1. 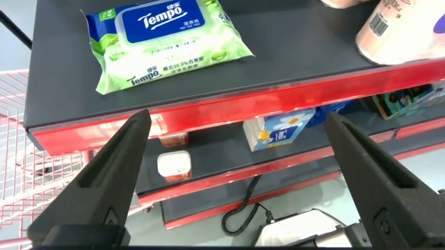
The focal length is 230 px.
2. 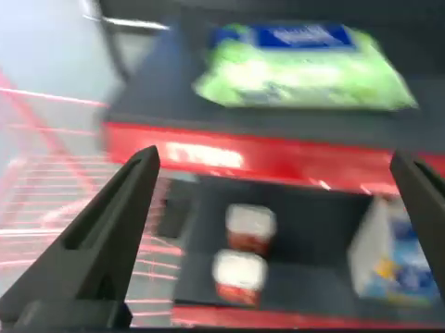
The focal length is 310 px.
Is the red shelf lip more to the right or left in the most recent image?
Right.
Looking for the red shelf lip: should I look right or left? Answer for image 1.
Left.
